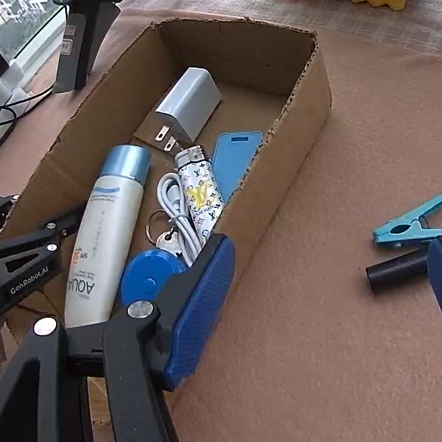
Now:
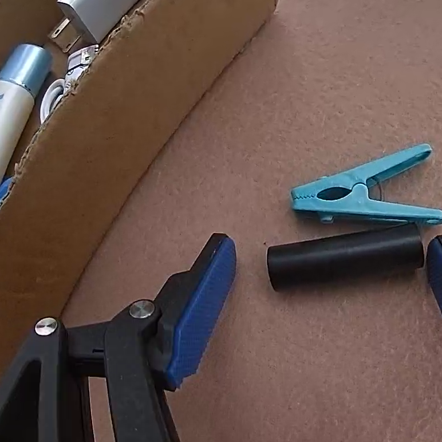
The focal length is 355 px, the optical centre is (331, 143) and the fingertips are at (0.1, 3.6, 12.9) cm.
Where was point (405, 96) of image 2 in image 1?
[432, 160]
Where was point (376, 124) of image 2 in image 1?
[417, 182]
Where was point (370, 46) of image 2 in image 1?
[403, 128]
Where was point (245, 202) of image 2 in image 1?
[342, 245]
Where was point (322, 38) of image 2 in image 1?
[369, 126]
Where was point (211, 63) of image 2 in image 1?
[299, 156]
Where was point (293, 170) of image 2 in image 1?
[370, 220]
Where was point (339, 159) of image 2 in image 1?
[398, 208]
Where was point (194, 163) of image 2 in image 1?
[299, 225]
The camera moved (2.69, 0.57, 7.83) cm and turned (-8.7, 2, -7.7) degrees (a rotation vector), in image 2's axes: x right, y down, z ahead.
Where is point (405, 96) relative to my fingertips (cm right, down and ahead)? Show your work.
Match in image 1: (432, 160)
Lens distortion: too large to triangulate
Depth: about 15.7 cm
Right of the camera = (x - centre x) * depth / focal length = (405 - 331) * 15.7 / 355 = 3.3 cm
Down from the camera = (y - centre y) * depth / focal length = (96 - 143) * 15.7 / 355 = -2.1 cm
Offset = (right, down, depth) - fingertips = (3.3, -2.1, 15.7) - (0.1, 3.6, 12.9) = (3.2, -5.7, 2.8) cm
Is that point where the fingertips would close? no
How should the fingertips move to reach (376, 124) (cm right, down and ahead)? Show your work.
Match in image 1: (417, 182)
Lens distortion: too large to triangulate
Depth: about 15.1 cm
Right of the camera = (x - centre x) * depth / focal length = (376 - 331) * 15.1 / 355 = 1.9 cm
Down from the camera = (y - centre y) * depth / focal length = (124 - 143) * 15.1 / 355 = -0.8 cm
Offset = (right, down, depth) - fingertips = (1.9, -0.8, 15.1) - (0.1, 3.6, 12.9) = (1.8, -4.4, 2.2) cm
Is that point where the fingertips would close? no
